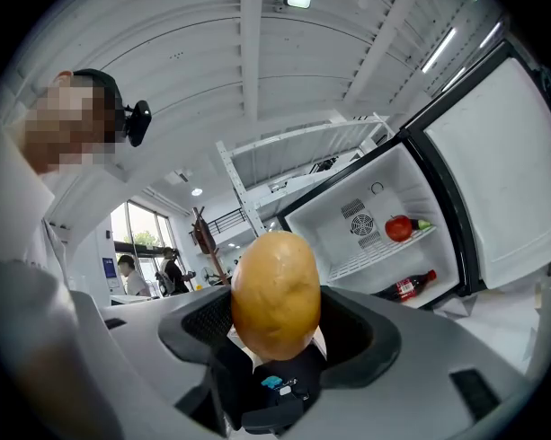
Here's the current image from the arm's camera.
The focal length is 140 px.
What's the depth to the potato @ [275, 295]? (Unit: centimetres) 7.8 cm.
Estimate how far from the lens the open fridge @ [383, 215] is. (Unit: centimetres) 42.4 cm.
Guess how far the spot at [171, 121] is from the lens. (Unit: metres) 1.098 m.
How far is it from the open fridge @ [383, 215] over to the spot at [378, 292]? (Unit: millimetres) 272 mm.
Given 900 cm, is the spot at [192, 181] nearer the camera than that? Yes.
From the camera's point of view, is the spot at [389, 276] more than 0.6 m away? No.
